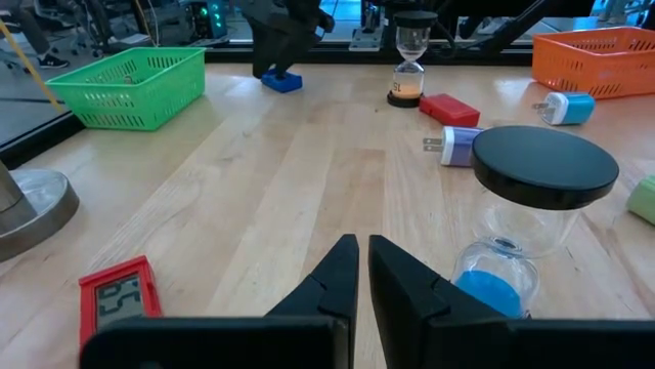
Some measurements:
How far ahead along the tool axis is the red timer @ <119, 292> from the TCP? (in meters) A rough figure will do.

Roughly 0.05 meters ahead of the tips.

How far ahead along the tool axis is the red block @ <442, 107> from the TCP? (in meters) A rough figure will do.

Roughly 0.27 meters ahead of the tips.

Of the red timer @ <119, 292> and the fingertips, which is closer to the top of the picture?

The fingertips are closer to the top edge than the red timer @ <119, 292>.

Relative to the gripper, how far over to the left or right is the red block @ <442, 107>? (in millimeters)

Close to 110 millimeters right.

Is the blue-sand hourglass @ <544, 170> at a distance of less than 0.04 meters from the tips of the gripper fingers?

No.

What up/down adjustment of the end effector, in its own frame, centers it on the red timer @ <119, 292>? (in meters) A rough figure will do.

Move 0.06 meters down.

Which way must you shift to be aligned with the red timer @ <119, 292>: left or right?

left

